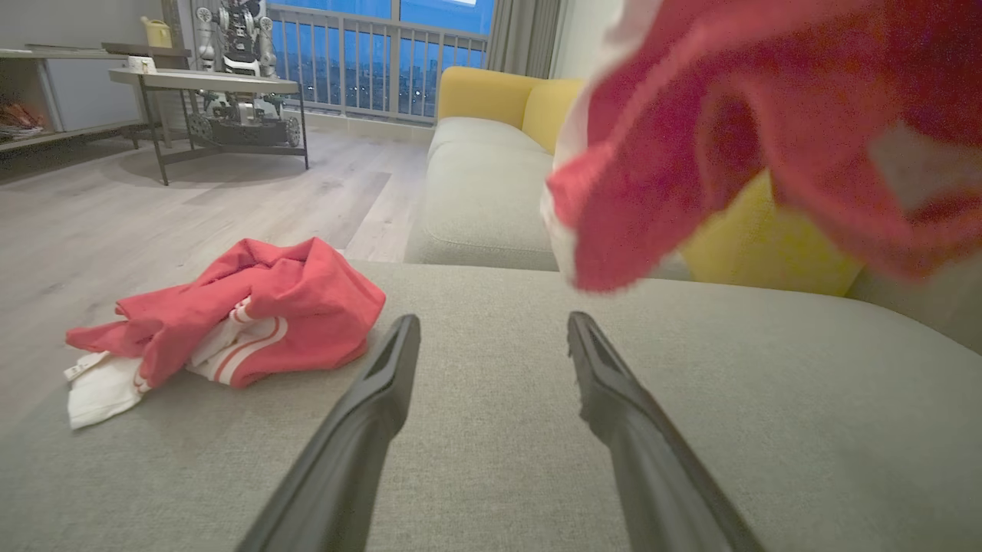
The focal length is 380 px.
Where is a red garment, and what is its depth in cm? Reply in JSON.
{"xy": [291, 290], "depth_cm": 25.3}
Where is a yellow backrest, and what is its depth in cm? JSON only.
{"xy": [554, 93], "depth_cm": 182.7}
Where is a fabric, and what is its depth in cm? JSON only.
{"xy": [816, 393], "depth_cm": 32.6}
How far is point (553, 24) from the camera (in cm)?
286.1
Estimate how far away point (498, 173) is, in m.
1.01
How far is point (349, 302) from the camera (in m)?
0.28
